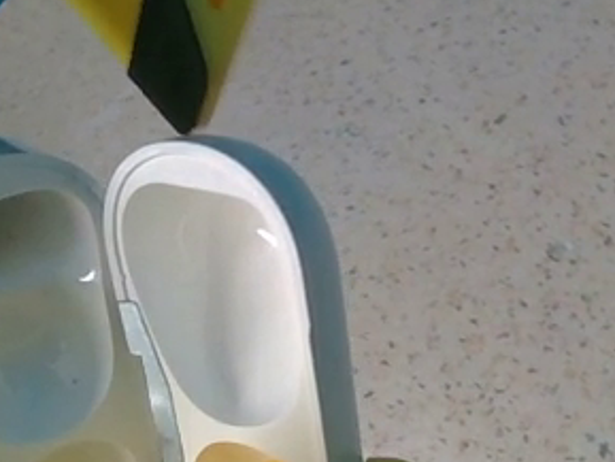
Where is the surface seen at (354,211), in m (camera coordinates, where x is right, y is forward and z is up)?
(0.021, 0.373, 0.009)

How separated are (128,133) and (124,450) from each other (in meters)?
0.40

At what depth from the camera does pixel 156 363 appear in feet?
0.33

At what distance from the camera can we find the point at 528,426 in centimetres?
29.6

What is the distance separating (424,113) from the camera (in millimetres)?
366

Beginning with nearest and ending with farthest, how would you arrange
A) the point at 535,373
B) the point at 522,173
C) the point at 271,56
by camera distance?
the point at 535,373, the point at 522,173, the point at 271,56

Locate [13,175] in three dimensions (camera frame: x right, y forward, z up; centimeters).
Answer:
(-3.4, 9.7, 0.6)

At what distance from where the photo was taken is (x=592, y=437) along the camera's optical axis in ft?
0.93

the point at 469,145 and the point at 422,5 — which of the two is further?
the point at 422,5

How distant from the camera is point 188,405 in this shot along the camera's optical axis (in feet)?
0.32

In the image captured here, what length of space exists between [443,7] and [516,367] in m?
0.17

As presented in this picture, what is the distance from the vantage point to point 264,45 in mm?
444

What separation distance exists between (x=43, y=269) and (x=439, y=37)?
0.977 ft

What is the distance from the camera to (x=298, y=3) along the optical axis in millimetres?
438

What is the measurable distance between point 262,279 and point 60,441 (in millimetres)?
45

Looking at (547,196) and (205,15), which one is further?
(547,196)

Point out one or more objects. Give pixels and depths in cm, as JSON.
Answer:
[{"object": "open white charging case", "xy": [213, 294], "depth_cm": 9.0}]

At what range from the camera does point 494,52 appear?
353 millimetres
